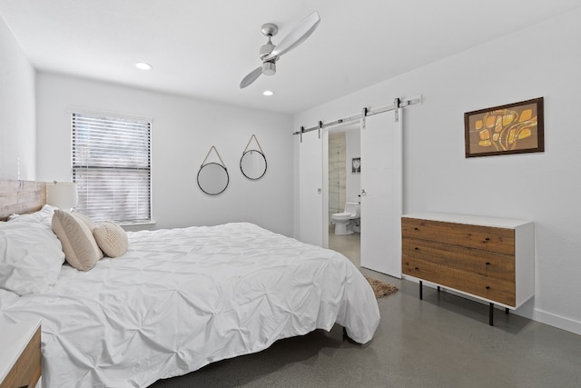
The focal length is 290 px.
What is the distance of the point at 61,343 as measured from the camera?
4.07ft

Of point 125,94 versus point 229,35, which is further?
point 125,94

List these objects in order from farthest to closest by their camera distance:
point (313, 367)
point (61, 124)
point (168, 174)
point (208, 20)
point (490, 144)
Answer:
1. point (168, 174)
2. point (61, 124)
3. point (490, 144)
4. point (208, 20)
5. point (313, 367)

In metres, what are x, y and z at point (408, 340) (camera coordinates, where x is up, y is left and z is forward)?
(-1.11, -0.90, 2.17)

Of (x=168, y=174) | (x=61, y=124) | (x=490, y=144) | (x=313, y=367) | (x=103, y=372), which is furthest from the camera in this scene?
(x=168, y=174)

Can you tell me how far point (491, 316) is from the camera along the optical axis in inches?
94.3

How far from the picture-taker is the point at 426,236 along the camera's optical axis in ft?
9.22

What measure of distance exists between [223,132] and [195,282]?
3406mm

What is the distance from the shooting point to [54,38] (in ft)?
8.48

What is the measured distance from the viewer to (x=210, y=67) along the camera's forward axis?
10.6ft

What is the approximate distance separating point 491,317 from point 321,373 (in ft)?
5.29

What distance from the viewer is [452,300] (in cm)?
293

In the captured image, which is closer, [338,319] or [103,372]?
[103,372]

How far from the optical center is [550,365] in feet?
6.13

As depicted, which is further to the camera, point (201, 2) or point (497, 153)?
point (497, 153)

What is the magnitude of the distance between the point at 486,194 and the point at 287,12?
2468 mm

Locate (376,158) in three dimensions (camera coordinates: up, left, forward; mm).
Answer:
(475, -1152, 3832)

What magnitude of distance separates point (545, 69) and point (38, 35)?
441cm

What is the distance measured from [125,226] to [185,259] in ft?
7.80

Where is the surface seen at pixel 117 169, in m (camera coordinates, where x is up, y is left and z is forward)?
(0.33, 2.35, 3.88)

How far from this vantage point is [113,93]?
378cm

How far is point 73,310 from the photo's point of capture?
134cm

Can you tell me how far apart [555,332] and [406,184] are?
1.87 metres
